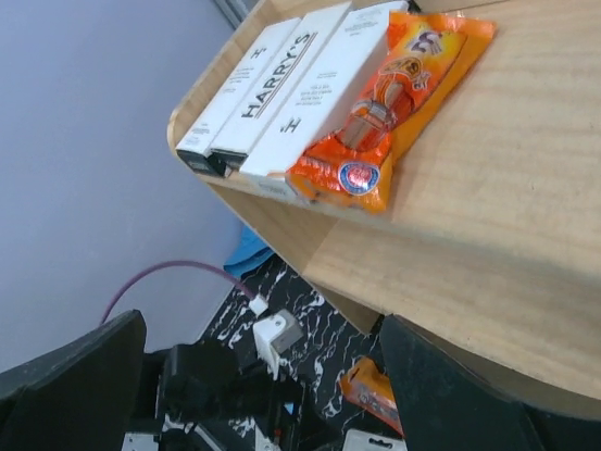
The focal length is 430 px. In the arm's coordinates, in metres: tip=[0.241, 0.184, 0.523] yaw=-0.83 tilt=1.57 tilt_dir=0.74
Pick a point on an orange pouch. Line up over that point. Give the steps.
Orange pouch: pixel (343, 171)
Going straight down, the gripper lands at: (370, 406)
Offset right in the image ≈ 0.022 m (measured in the arm's xy plane; from this camera angle, the point appears left of the landing spot)
Offset up in the image ≈ 0.133 m
Image right, in the arm's axes = (cos(yaw), sin(yaw)) = (cos(-0.83), sin(-0.83)) = (0.675, -0.738)
Image up, in the arm's axes = (-sin(yaw), cos(yaw)) = (0.738, 0.675)
Move = offset right × image right + offset up × image up = 0.022 × (0.675, -0.738) + 0.133 × (0.738, 0.675) = (0.113, 0.074) m
Goal = tip + move = (0.241, 0.184) + (0.113, 0.074) = (0.354, 0.258) m
Length of the move = √(0.113² + 0.074²) = 0.135 m
Already lined up (within 0.02 m)? 0.135 ≥ 0.02, so no
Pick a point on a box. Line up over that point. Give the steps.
Box: pixel (195, 152)
Going straight down, the gripper lands at: (370, 406)
Offset right in the image ≈ -0.106 m
Offset up in the image ≈ 0.247 m
Image right, in the arm's axes = (cos(yaw), sin(yaw)) = (cos(-0.83), sin(-0.83)) = (0.675, -0.738)
Image up, in the arm's axes = (-sin(yaw), cos(yaw)) = (0.738, 0.675)
Move = offset right × image right + offset up × image up = -0.106 × (0.675, -0.738) + 0.247 × (0.738, 0.675) = (0.111, 0.245) m
Goal = tip + move = (0.241, 0.184) + (0.111, 0.245) = (0.352, 0.429) m
Length of the move = √(0.111² + 0.245²) = 0.269 m
Already lined up (within 0.02 m)? 0.269 ≥ 0.02, so no
